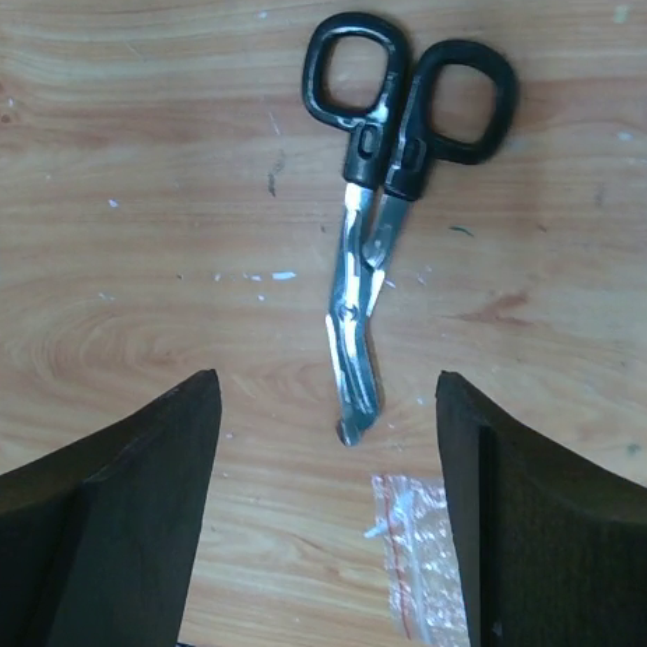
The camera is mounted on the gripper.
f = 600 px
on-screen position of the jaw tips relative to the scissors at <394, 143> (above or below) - below
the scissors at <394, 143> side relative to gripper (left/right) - right
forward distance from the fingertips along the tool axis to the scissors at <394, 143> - 72 millimetres
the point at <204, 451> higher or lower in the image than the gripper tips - lower
